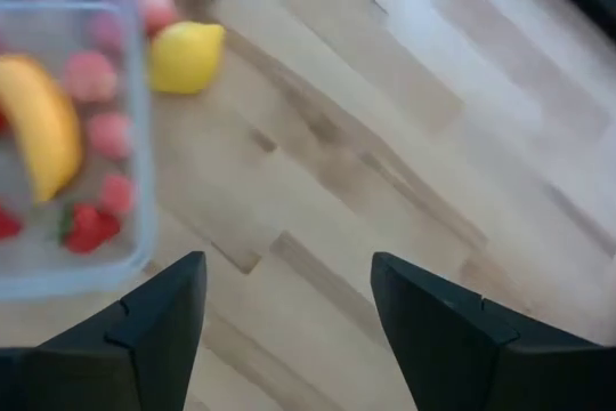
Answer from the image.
Suppose a robot must pull the yellow lemon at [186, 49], not push it, so it lines up with the image centre. Which side of the yellow lemon should the gripper hold, right or left?

Right

Is the yellow lemon more or less of a hazard to an arm working on the left side of the view than to one on the right?

More

